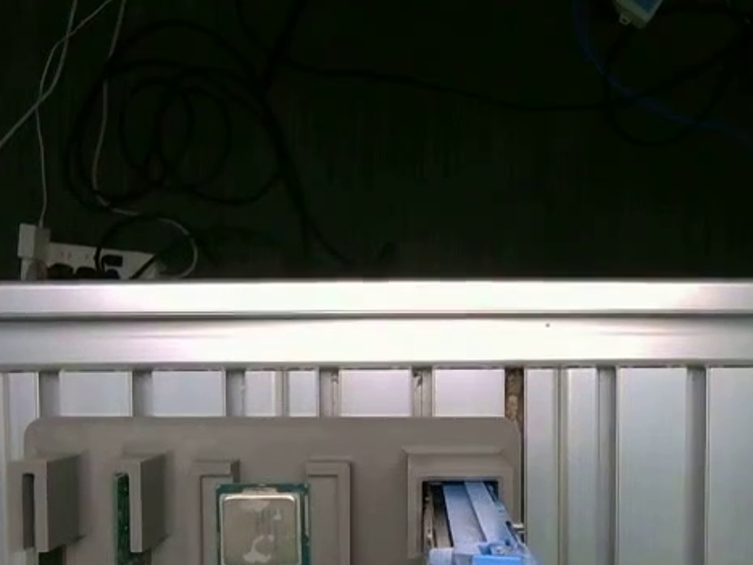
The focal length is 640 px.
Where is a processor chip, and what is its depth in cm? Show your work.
Position in the image: (263, 517)
Endpoints: (218, 530), (305, 530)
Span in the image = 305 − 218 = 87 px
Physical span ≈ 3.5 cm
Depth = focal length × physical span ÷ span in the image = 640 × 3.5 ÷ 87 = 25.7 cm
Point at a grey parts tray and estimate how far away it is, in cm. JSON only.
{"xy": [363, 467], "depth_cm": 26.5}
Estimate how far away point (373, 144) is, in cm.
110.1
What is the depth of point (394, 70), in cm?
109.7
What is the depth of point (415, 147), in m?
1.104
